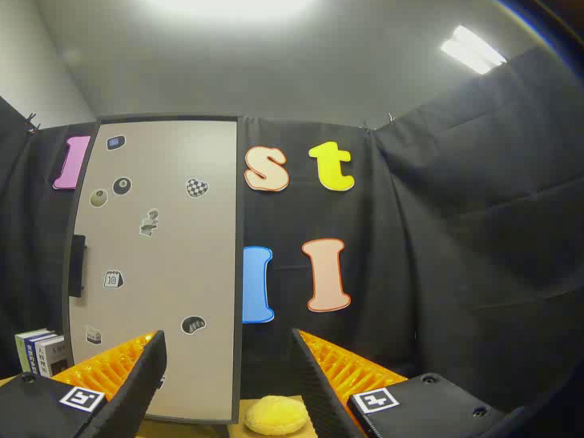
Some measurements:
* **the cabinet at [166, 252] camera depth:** 467 mm
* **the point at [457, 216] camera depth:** 871 mm
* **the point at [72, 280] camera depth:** 381 mm
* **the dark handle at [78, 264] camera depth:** 394 mm
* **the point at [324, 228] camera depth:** 1028 mm
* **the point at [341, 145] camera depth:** 1173 mm
